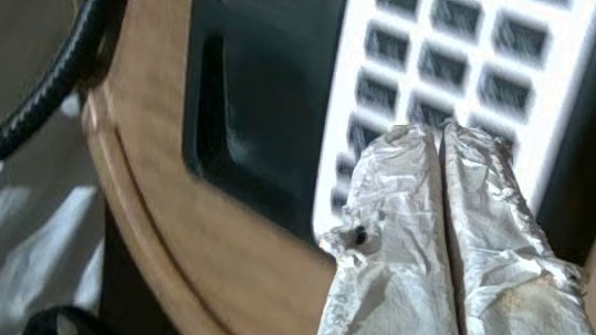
Operator: Which one is more in the foreground, the surface at (100, 58) or the surface at (93, 284)?
Robot: the surface at (100, 58)
Operator: If I'm looking through this camera, how far away is the surface at (556, 7), in cm?
Robot: ~17.5 centimeters
Operator: What is the depth value of the surface at (428, 231), in cm?
Robot: ~9.5 centimeters
Operator: Less than 11 centimeters between the lens and the surface at (437, 106)? True or false?
Robot: false
Operator: Distance of the surface at (551, 140) from camera < 7 centimeters? True or false?
Robot: false
Operator: Estimate, in the real 3D scene, the distance from the surface at (543, 121) to the surface at (556, 7). I need it in cm.
Robot: ~2.9 centimeters
